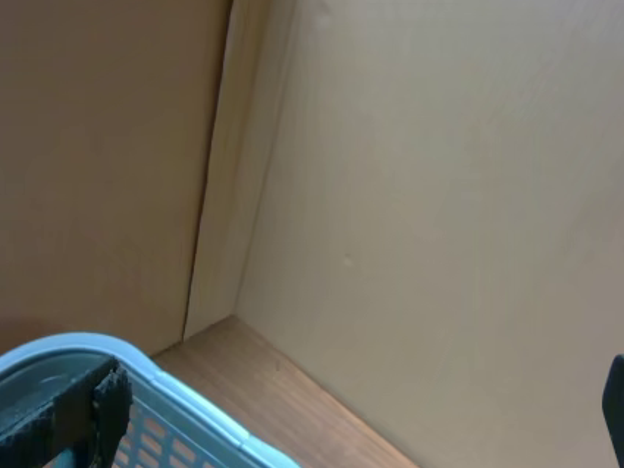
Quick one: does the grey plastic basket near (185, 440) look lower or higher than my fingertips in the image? In the image, the grey plastic basket near (185, 440) appears lower than the fingertips.
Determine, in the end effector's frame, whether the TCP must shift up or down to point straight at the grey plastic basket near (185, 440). The gripper should go down.
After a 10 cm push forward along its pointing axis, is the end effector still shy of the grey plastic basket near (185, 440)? yes
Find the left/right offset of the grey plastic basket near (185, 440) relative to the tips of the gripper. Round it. About 16 cm to the left.
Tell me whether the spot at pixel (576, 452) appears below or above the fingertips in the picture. In the picture, the spot at pixel (576, 452) is below the fingertips.
